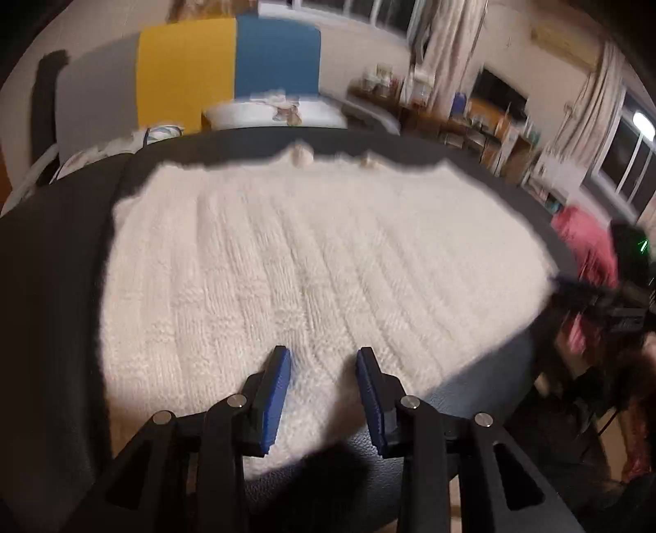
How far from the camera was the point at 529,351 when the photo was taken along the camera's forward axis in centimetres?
14.2

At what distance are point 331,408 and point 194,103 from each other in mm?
1066

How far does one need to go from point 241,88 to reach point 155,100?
13.64 inches

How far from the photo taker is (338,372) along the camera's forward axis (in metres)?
0.12

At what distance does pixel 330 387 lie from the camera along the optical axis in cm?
11.3

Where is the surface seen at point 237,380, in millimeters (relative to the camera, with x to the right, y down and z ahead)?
(-40, 44, 108)

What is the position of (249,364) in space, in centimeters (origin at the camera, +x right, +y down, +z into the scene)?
(-3.5, 3.7, 11.3)

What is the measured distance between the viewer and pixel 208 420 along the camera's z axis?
64 mm

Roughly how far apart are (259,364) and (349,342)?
48mm

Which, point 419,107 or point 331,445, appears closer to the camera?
point 331,445

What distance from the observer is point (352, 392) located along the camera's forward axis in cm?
11.2

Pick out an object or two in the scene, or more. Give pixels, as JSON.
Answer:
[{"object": "yellow-blue panel", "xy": [230, 66]}]

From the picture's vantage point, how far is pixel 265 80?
76.7 centimetres

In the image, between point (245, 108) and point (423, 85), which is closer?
point (245, 108)

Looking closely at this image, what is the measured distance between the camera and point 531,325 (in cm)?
15.5

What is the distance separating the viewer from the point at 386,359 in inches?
5.01

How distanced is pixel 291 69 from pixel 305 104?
0.628 ft

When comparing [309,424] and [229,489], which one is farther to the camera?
[309,424]
